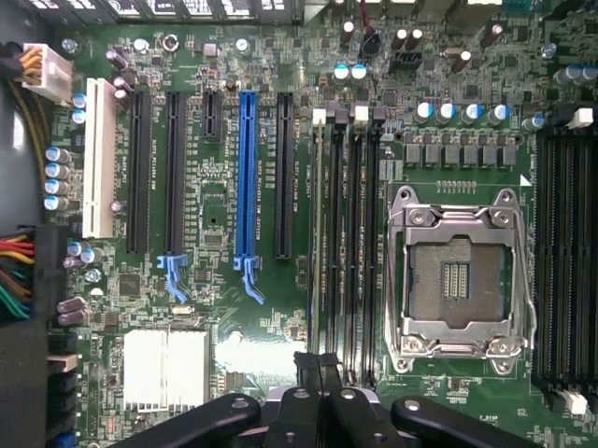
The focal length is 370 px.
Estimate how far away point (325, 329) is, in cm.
20.4
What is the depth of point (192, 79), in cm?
20.8
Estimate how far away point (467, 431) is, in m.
0.08
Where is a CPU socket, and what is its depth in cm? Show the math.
Location: (457, 281)
Edge pixels: (459, 358), (462, 205)
Size in pixels = √((462 − 459)² + (358 − 205)²) = 153 px
Actual size ≈ 8.3 cm
Depth = focal length × actual size / size in pixels = 370 × 8.3 / 153 = 20.1 cm
